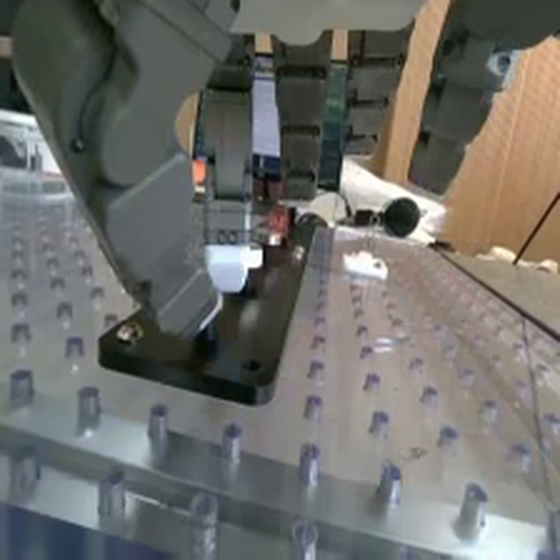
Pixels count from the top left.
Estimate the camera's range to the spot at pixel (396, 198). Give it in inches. 44.2 inches or so.
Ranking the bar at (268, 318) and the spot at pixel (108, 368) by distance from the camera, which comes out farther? That's the bar at (268, 318).
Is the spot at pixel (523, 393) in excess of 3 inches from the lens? Yes
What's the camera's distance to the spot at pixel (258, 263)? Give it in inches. That's 8.3 inches.
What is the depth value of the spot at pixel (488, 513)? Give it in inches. I'd estimate 3.8 inches.
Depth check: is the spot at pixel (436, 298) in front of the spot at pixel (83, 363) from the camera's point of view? No
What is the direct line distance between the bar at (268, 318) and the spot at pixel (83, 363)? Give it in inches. I get 3.2 inches.
